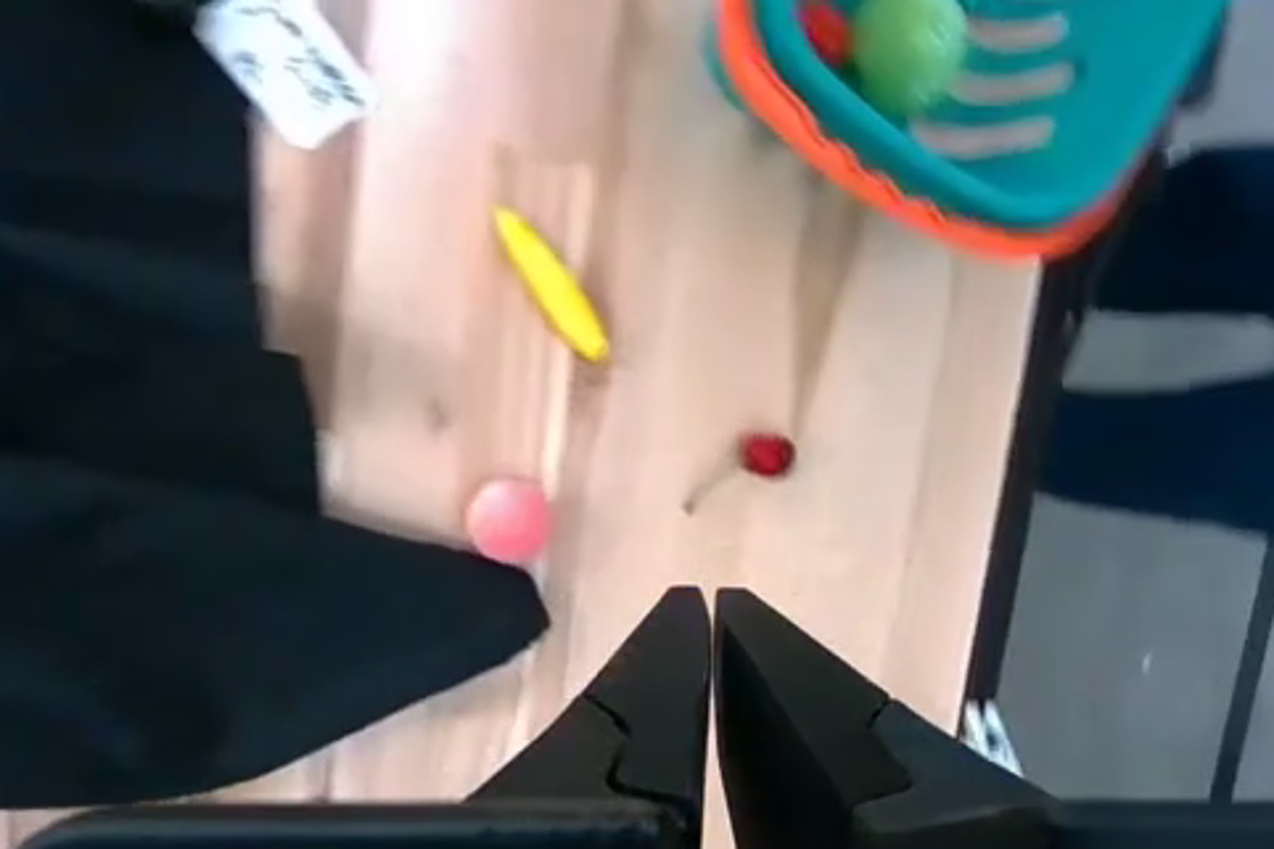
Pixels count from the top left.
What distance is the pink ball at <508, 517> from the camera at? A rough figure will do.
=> 33 centimetres
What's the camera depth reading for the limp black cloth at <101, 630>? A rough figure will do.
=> 29 centimetres
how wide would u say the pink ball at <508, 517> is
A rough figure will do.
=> 3 centimetres
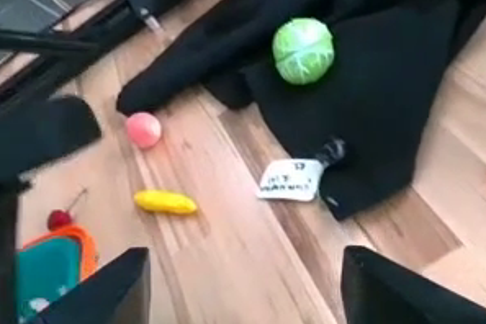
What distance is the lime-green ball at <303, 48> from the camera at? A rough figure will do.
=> 42 centimetres
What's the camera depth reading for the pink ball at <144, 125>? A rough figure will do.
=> 50 centimetres
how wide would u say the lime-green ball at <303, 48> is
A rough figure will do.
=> 5 centimetres
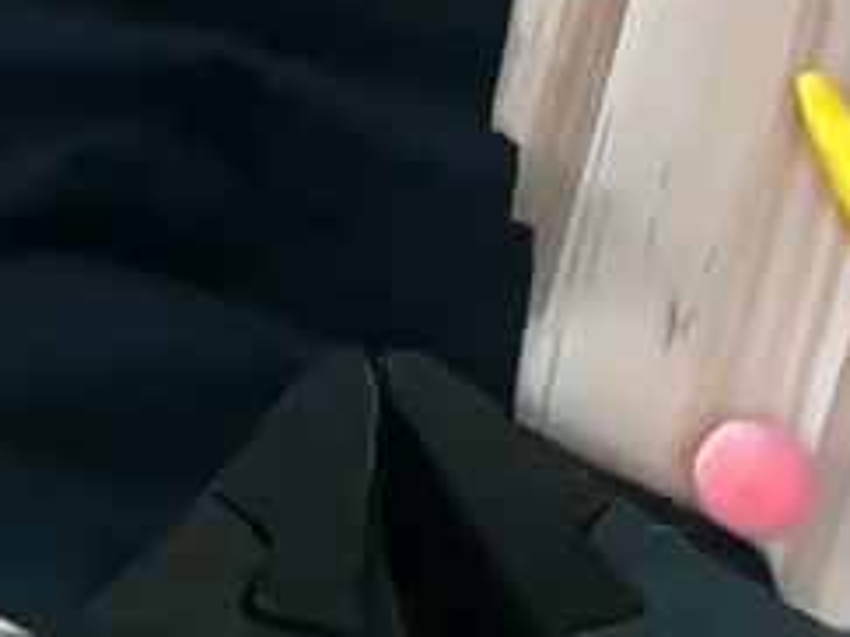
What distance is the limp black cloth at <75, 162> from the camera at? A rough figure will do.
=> 32 centimetres
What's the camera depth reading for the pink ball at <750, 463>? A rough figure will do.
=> 32 centimetres
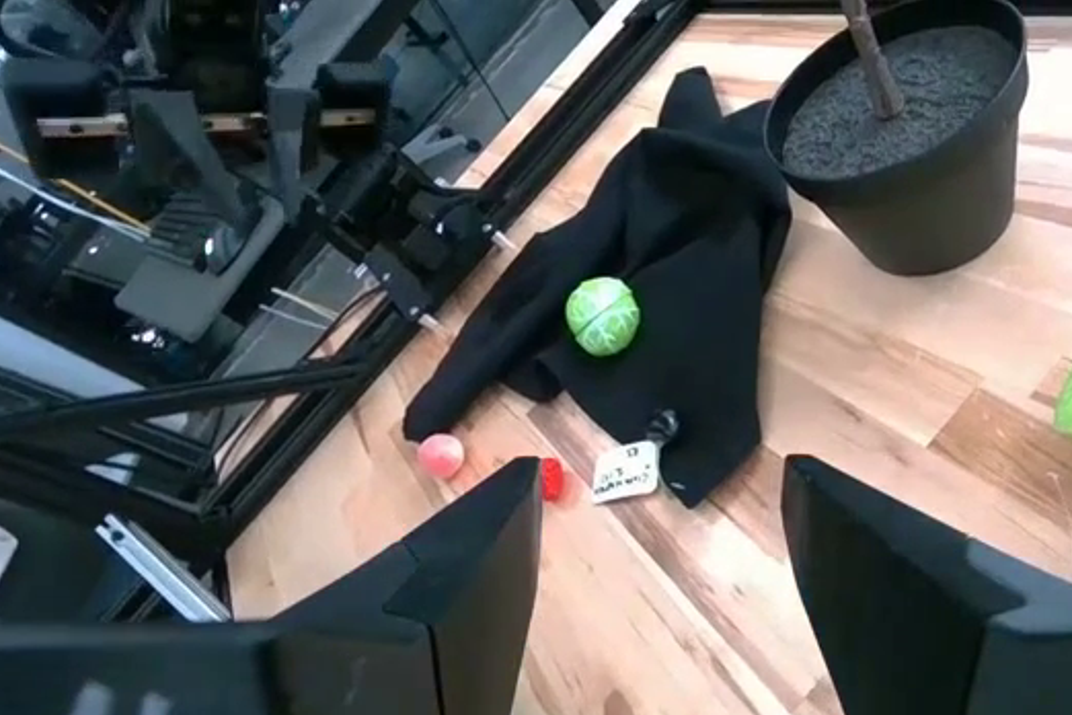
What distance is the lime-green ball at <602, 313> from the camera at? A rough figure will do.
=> 45 centimetres
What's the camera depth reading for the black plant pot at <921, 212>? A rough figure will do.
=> 31 centimetres
